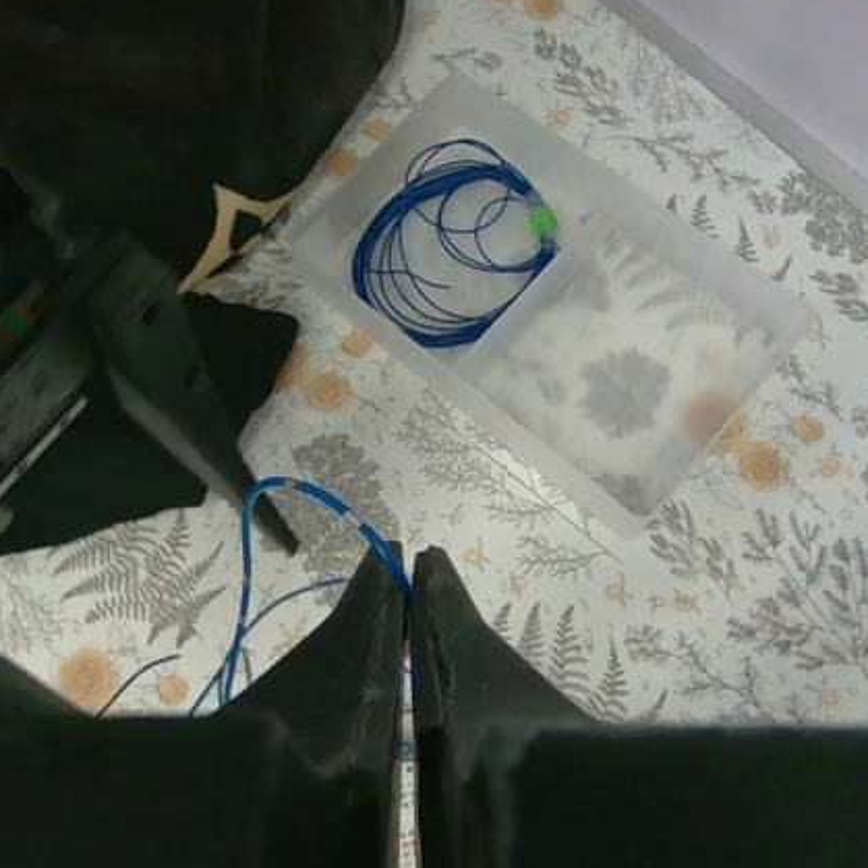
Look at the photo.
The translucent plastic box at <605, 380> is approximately 20 cm in width.
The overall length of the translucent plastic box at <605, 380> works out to 30 cm.
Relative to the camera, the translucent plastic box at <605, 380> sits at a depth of 59 cm.
